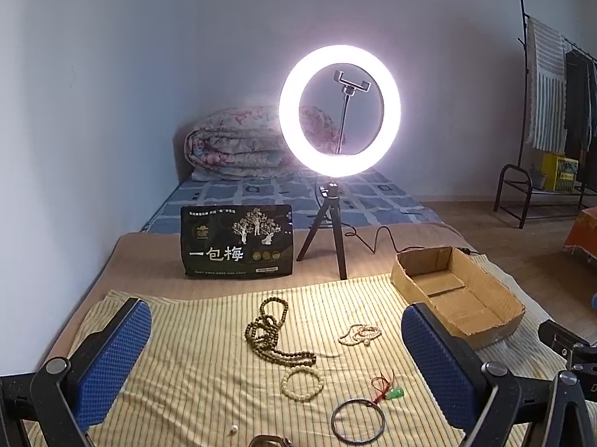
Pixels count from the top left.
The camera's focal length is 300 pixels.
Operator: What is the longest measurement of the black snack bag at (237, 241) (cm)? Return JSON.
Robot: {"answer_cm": 23.5}
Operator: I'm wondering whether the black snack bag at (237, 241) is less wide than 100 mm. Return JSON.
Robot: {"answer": false}
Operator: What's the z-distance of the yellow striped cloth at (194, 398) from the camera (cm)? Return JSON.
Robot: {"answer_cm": 34.8}
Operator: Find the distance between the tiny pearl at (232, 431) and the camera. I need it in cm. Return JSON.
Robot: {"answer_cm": 30.6}
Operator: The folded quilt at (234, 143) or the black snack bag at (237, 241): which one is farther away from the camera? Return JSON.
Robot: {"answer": "folded quilt"}
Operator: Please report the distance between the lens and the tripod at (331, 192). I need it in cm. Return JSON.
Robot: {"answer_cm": 61.7}
